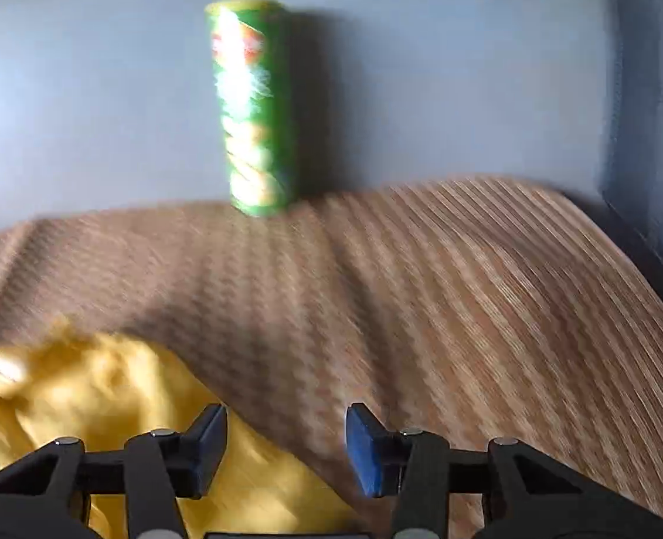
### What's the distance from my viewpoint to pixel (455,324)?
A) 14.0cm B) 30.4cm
B

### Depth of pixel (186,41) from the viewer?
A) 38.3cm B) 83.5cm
A

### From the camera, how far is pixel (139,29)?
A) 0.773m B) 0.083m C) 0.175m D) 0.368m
D

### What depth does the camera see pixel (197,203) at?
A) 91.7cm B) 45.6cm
B

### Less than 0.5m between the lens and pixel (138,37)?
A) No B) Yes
B

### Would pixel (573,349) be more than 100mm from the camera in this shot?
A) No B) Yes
B

